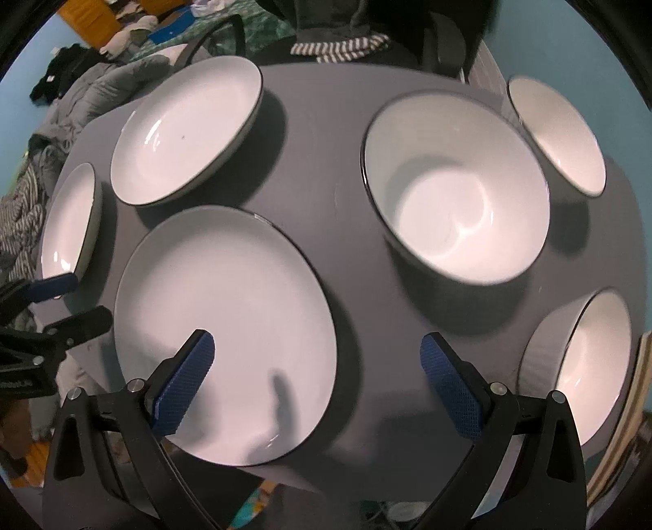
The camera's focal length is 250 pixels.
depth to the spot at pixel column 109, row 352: 177 millimeters
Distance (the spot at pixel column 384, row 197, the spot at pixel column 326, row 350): 96 millimeters
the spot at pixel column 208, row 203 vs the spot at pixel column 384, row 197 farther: the spot at pixel column 208, row 203
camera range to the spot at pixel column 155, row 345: 161 millimeters
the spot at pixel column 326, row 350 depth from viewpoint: 126 millimeters
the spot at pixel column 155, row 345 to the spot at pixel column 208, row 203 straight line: 120 millimeters
